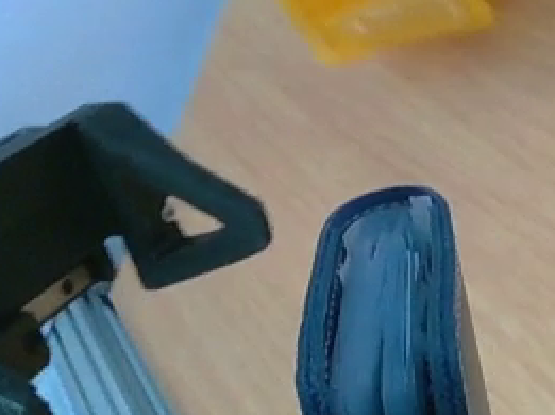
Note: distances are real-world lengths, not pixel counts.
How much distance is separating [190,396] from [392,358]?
0.503 metres

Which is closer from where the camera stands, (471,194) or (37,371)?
(37,371)

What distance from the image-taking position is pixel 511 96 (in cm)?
39.0

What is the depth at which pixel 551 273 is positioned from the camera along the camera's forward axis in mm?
357

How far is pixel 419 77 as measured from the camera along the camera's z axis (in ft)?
1.456

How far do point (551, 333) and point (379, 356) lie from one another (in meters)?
0.272

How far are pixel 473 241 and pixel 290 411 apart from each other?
16.4cm

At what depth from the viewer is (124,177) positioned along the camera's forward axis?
0.277m

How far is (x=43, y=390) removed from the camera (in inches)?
30.86

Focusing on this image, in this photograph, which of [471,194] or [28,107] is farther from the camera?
[28,107]

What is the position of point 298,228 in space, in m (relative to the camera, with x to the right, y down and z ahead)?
(0.014, 0.013, 0.512)

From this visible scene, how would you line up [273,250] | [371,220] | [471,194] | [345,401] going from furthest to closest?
1. [273,250]
2. [471,194]
3. [371,220]
4. [345,401]

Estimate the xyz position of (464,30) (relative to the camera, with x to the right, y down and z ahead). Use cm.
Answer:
(9.6, -9.0, 42.2)

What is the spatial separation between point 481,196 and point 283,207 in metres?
0.162

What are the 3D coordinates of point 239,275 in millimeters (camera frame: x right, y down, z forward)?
(-25, 45, 559)

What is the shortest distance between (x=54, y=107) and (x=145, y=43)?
0.090 meters

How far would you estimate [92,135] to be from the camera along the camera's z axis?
27.0 cm

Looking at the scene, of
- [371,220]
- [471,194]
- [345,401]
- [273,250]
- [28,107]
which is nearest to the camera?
[345,401]

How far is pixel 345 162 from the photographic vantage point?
1.590 ft

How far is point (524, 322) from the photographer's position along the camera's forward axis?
365 mm

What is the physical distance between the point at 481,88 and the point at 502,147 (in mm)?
35

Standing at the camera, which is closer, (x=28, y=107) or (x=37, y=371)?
(x=37, y=371)

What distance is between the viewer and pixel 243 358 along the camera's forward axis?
1.769 feet
